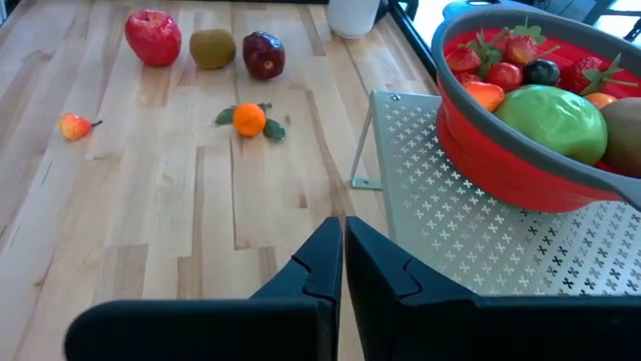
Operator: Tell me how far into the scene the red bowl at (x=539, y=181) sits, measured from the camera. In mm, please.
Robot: ~196mm
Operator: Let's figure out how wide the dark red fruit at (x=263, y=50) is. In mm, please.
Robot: ~62mm
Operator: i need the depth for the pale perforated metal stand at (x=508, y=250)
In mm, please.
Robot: ~225mm
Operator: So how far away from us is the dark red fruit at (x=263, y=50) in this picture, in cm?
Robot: ~48.5cm
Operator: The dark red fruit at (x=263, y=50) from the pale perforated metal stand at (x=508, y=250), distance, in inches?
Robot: ~16.3in
